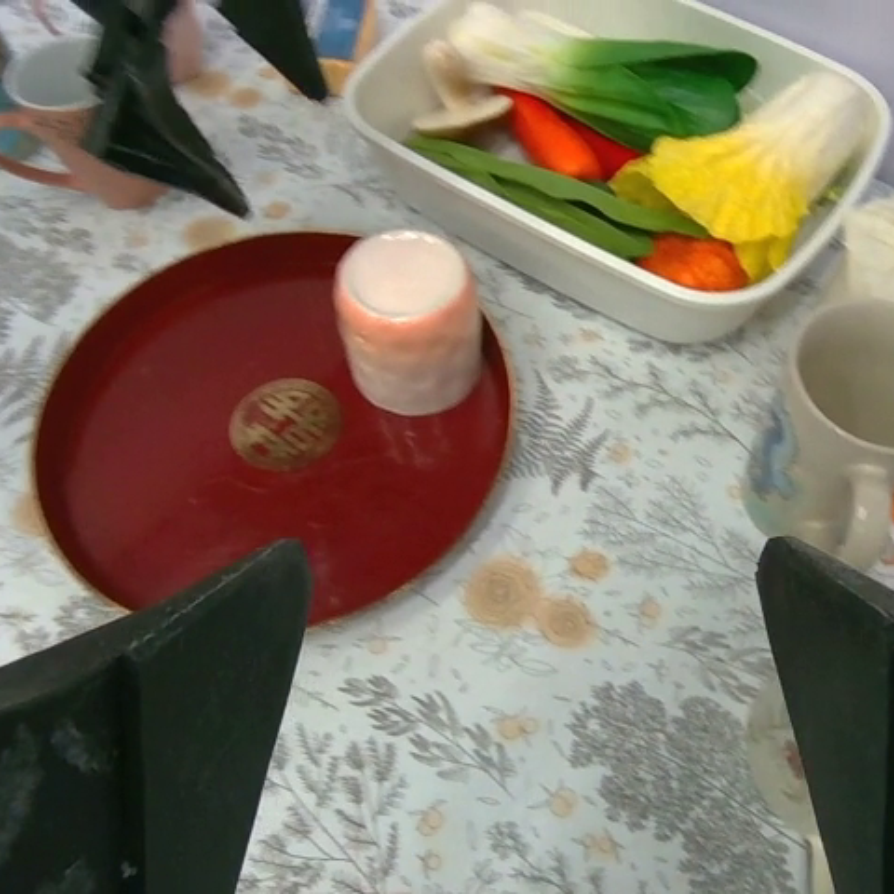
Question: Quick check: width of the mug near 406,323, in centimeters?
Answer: Somewhere near 8.4 cm.

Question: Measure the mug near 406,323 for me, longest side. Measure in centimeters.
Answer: I'd guess 11.8 cm.

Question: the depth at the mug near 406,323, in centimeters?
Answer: Roughly 46.2 cm from the viewpoint.

